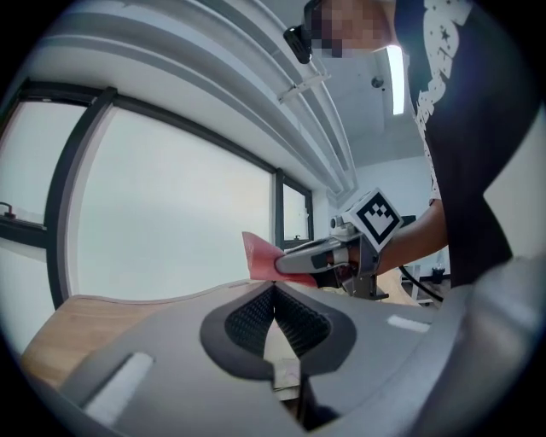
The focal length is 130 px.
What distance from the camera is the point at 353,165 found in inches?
63.25

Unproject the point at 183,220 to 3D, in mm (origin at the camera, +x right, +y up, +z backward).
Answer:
(-587, -28, -752)

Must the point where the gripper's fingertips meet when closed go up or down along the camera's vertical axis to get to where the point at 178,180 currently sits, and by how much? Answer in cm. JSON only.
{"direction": "up", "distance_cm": 29.5}

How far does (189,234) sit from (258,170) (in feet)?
3.045

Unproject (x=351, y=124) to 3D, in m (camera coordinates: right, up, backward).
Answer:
(1.623, 1.892, -2.044)

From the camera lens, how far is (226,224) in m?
1.001

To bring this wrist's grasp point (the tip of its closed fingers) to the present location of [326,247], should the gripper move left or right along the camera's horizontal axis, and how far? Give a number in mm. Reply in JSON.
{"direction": "right", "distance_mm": 66}

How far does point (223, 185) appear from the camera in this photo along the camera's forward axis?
100.5cm

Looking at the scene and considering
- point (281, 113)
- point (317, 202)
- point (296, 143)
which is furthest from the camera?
point (317, 202)

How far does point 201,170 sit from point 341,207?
8.639ft

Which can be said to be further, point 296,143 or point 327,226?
point 327,226

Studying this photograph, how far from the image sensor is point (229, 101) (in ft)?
2.178

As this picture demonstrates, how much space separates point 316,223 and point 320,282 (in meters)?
1.884

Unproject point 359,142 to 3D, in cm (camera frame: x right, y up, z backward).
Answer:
(201.2, 172.2, -239.1)

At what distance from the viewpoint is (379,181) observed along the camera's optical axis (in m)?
2.120

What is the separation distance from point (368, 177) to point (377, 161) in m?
0.424

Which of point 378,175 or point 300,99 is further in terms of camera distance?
point 378,175

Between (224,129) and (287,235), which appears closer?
(224,129)

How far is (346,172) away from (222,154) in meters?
1.867

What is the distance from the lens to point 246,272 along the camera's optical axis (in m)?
1.104

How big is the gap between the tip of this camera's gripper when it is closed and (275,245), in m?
1.258

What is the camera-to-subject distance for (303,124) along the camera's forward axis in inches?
39.91

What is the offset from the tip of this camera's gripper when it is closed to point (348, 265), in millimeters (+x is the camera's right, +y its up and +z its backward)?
(96, -14, -45)

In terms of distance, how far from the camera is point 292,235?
1.657 metres

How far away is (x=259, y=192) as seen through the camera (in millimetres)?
1319

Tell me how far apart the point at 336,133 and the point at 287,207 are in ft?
3.316

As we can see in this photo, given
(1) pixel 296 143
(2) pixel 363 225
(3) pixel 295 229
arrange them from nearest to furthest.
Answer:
(2) pixel 363 225, (1) pixel 296 143, (3) pixel 295 229
